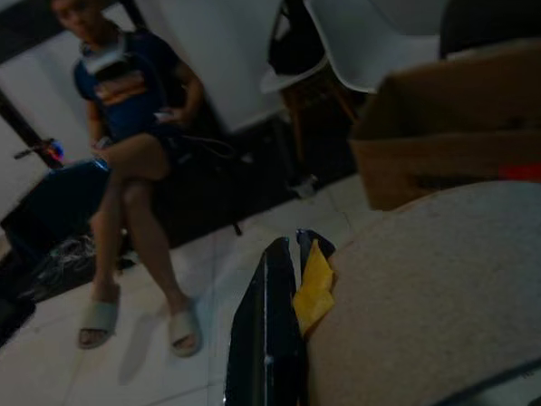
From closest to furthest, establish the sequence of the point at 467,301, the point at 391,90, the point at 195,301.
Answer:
the point at 467,301, the point at 391,90, the point at 195,301

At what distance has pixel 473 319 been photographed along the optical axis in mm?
53

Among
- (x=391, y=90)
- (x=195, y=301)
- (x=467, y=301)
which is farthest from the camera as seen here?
(x=195, y=301)

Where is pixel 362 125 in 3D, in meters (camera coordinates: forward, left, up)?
(0.736, -0.183, 0.156)

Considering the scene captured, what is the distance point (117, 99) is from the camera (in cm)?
132.7

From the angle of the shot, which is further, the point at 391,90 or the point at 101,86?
the point at 101,86

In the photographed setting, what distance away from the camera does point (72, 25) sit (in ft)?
4.023

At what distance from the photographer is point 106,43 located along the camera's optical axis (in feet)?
4.219

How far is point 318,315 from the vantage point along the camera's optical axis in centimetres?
6.7

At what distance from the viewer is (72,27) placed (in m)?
1.230

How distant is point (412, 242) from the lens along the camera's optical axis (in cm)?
6.4

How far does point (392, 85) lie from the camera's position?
33.35 inches

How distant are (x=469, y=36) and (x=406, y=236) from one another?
3.105 ft

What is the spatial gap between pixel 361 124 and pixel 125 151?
701 millimetres

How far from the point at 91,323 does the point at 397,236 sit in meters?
1.166

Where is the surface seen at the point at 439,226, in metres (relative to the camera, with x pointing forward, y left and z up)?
(0.064, -0.029, -0.004)

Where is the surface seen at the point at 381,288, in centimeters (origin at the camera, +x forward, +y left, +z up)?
(6.2, -1.8, -1.4)

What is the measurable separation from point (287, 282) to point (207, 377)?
1.064 metres

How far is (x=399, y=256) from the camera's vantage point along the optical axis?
6.4 centimetres

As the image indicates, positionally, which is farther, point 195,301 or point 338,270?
point 195,301

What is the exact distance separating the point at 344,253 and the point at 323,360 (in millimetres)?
20

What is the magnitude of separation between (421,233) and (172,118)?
131.5cm
